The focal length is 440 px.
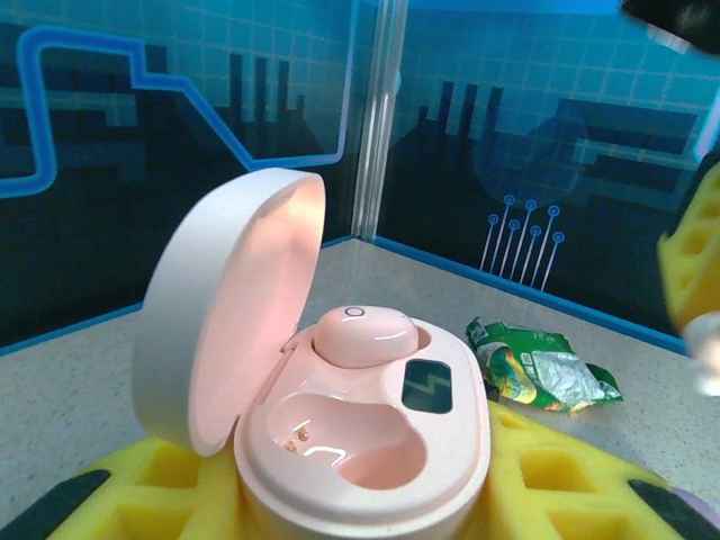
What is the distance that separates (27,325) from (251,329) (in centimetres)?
50.6

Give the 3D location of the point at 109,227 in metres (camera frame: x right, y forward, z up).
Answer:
(-0.289, 0.502, 0.048)

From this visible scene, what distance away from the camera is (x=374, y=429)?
0.229 ft

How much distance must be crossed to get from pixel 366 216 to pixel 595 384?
0.547 metres

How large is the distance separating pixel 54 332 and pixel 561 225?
707 mm

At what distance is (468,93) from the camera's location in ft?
2.394

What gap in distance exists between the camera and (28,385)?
1.259 feet

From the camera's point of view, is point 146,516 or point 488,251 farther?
point 488,251

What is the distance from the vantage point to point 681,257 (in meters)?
0.137

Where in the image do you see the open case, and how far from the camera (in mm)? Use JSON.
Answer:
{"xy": [371, 451], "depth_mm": 68}

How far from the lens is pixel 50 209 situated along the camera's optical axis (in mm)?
447

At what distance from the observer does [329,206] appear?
0.823 m

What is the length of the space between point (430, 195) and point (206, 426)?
2.584 ft

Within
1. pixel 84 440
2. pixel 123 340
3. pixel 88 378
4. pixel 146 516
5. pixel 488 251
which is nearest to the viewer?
pixel 146 516

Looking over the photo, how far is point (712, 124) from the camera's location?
55.7 cm

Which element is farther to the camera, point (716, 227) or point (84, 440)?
point (84, 440)

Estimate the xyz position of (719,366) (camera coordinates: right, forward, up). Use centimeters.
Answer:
(9.8, 11.8, -2.6)

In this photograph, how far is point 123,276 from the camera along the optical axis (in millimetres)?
535
